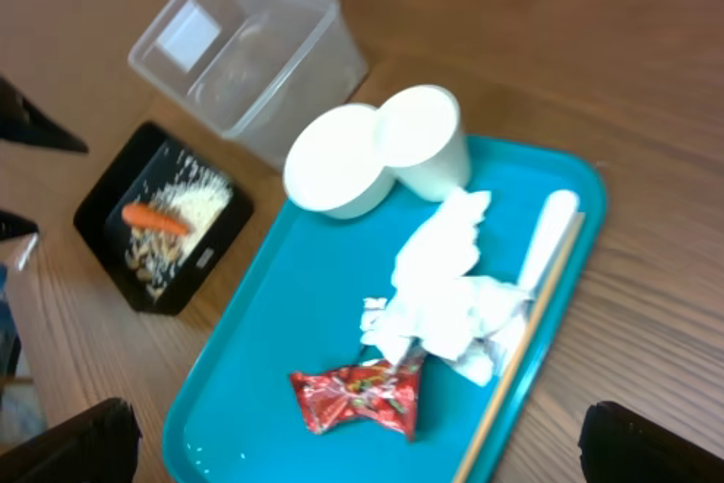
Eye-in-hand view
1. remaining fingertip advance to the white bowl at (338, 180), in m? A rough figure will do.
0.39 m
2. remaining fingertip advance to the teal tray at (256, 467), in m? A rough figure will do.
0.24 m
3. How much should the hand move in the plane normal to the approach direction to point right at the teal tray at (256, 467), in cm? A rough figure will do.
left 9 cm; down 28 cm
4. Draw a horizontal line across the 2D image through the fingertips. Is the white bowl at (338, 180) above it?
yes
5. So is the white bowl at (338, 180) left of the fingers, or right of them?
left
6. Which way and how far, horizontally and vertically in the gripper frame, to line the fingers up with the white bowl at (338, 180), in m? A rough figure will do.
left 0.02 m; down 0.06 m
